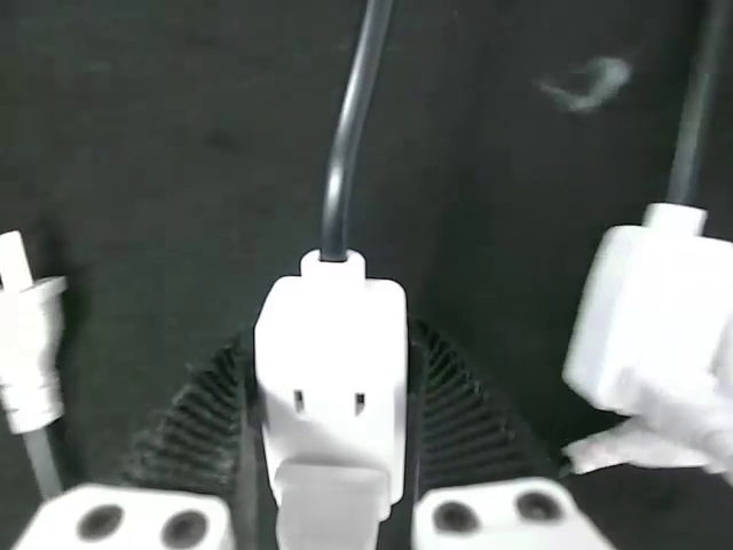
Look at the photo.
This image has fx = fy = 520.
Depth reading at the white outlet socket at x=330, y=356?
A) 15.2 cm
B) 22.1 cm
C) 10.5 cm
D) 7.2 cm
C
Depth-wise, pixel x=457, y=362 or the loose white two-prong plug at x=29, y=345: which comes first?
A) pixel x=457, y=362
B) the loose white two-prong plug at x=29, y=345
A
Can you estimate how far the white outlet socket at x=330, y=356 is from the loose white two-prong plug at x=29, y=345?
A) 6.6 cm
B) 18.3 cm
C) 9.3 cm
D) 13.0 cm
C
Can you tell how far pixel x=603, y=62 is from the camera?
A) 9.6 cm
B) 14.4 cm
B
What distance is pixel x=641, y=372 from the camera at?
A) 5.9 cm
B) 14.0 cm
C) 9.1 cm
B
